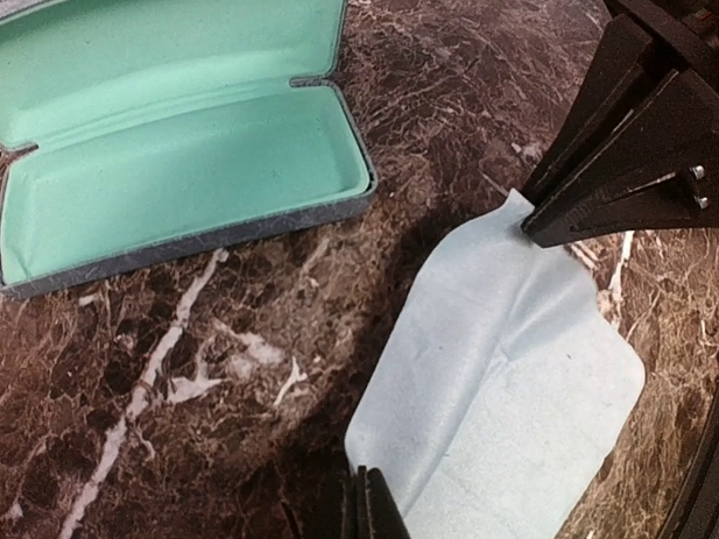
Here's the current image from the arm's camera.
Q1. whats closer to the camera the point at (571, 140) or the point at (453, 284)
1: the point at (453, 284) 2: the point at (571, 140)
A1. 2: the point at (571, 140)

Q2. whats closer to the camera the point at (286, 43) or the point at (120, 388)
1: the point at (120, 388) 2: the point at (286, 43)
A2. 1: the point at (120, 388)

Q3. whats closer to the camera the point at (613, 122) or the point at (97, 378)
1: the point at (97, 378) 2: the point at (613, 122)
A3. 2: the point at (613, 122)

